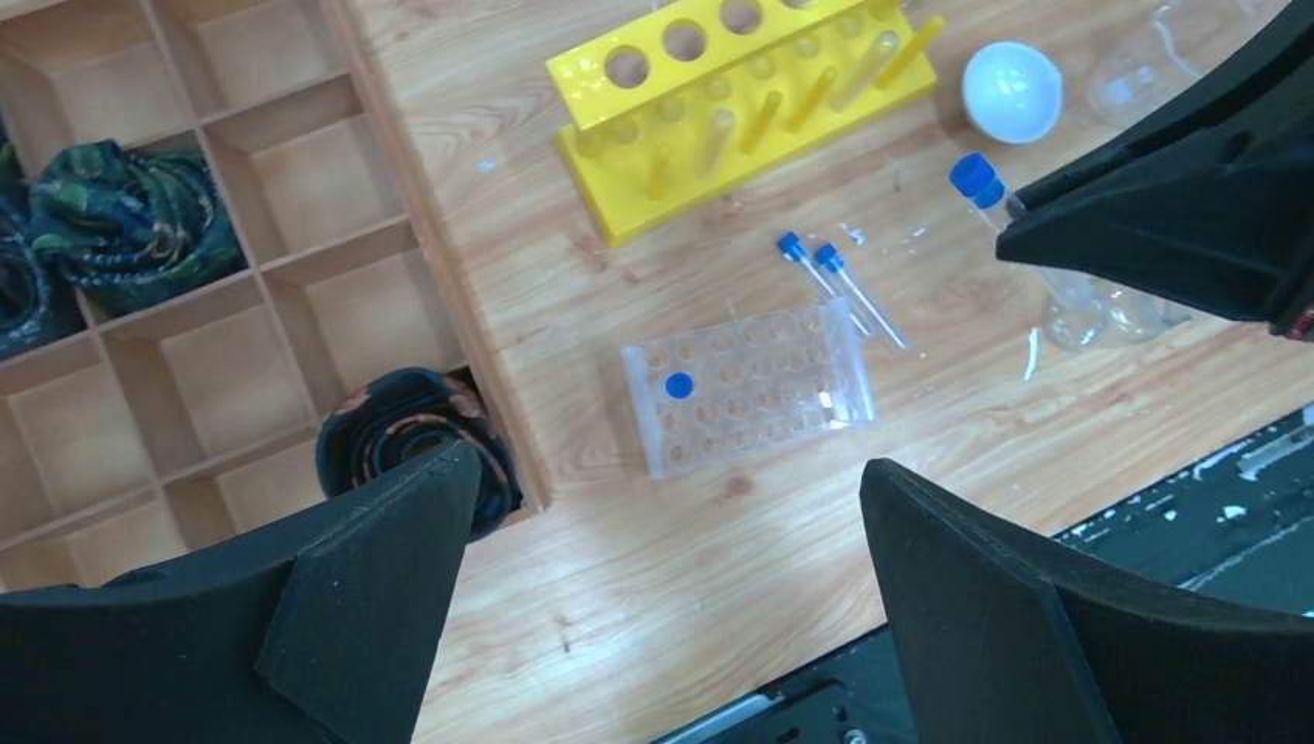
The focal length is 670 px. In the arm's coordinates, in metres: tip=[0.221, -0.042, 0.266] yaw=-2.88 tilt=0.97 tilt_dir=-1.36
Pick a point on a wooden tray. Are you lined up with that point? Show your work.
Wooden tray: at (166, 409)
Going straight down, the gripper lands at: (638, 451)
Error right in the picture ~ -0.259 m
Error up in the picture ~ 0.016 m
Picture right, in the arm's axes = (cos(yaw), sin(yaw)) = (cos(-2.88), sin(-2.88)) = (-0.966, -0.259)
Picture up, in the arm's axes = (-sin(yaw), cos(yaw)) = (0.259, -0.966)
Move = error right * picture right + error up * picture up = -0.259 * (-0.966, -0.259) + 0.016 * (0.259, -0.966) = (0.254, 0.052) m
New position = tip + move = (0.221, -0.042) + (0.254, 0.052) = (0.475, 0.010) m
Length of the move = sqrt(0.254**2 + 0.052**2) = 0.259 m
Lined up (within 0.02 m)? 0.259 >= 0.02, so no
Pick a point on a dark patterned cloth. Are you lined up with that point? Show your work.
Dark patterned cloth: at (134, 239)
Going straight down, the gripper lands at: (638, 451)
Error right in the picture ~ -0.248 m
Error up in the picture ~ 0.096 m
Picture right, in the arm's axes = (cos(yaw), sin(yaw)) = (cos(-2.88), sin(-2.88)) = (-0.966, -0.259)
Picture up, in the arm's axes = (-sin(yaw), cos(yaw)) = (0.259, -0.966)
Move = error right * picture right + error up * picture up = -0.248 * (-0.966, -0.259) + 0.096 * (0.259, -0.966) = (0.264, -0.029) m
New position = tip + move = (0.221, -0.042) + (0.264, -0.029) = (0.485, -0.071) m
Length of the move = sqrt(0.264**2 + (-0.029)**2) = 0.266 m
Lined up (within 0.02 m)? 0.266 >= 0.02, so no
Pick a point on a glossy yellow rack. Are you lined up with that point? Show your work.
Glossy yellow rack: at (778, 96)
Going straight down, the gripper lands at: (638, 451)
Error right in the picture ~ 0.065 m
Error up in the picture ~ 0.182 m
Picture right, in the arm's axes = (cos(yaw), sin(yaw)) = (cos(-2.88), sin(-2.88)) = (-0.966, -0.259)
Picture up, in the arm's axes = (-sin(yaw), cos(yaw)) = (0.259, -0.966)
Move = error right * picture right + error up * picture up = 0.065 * (-0.966, -0.259) + 0.182 * (0.259, -0.966) = (-0.016, -0.193) m
New position = tip + move = (0.221, -0.042) + (-0.016, -0.193) = (0.205, -0.235) m
Length of the move = sqrt((-0.016)**2 + (-0.193)**2) = 0.194 m
Lined up (within 0.02 m)? 0.194 >= 0.02, so no
